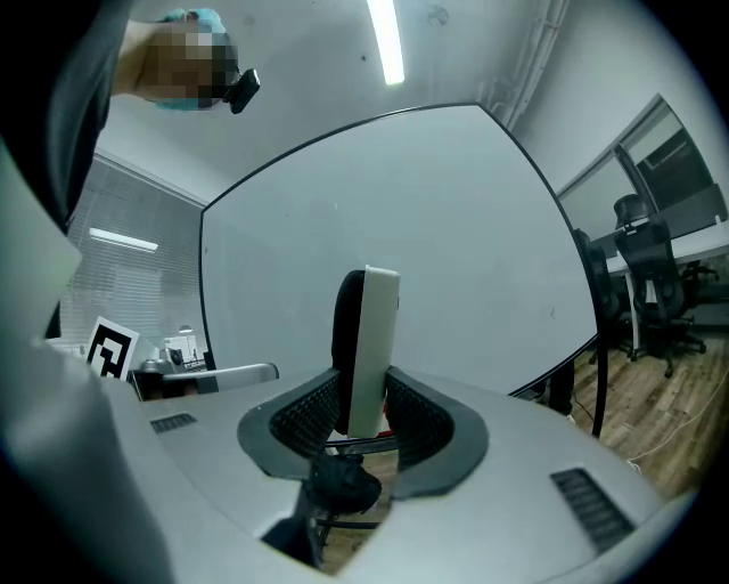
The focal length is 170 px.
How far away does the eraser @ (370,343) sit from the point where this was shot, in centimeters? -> Somewhere near 10.3 cm.
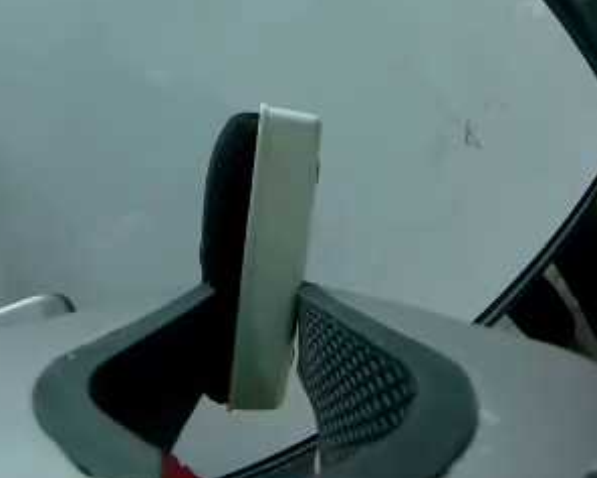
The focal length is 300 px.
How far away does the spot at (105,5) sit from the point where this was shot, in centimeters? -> Somewhere near 19.0 cm.
